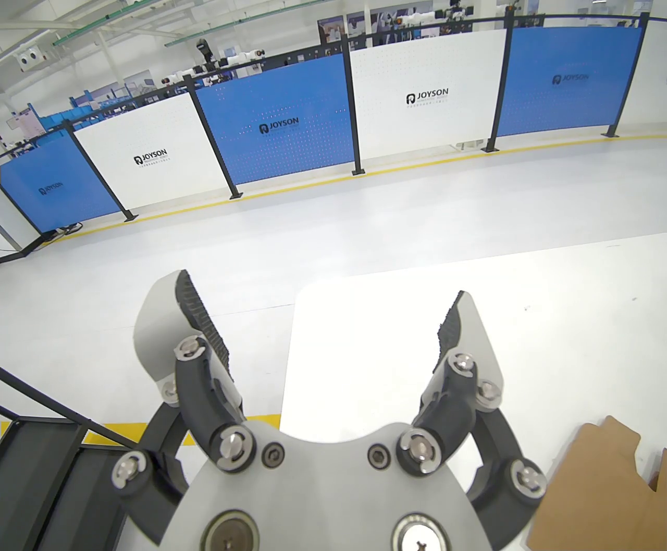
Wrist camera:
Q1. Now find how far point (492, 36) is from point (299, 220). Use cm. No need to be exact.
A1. About 228 centimetres

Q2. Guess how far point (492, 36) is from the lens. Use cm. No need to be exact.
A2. About 192 centimetres

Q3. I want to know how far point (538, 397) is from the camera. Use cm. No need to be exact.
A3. About 29 centimetres

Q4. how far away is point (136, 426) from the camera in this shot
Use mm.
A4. About 1116 millimetres

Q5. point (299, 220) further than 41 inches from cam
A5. Yes

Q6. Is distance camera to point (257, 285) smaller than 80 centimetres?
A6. No

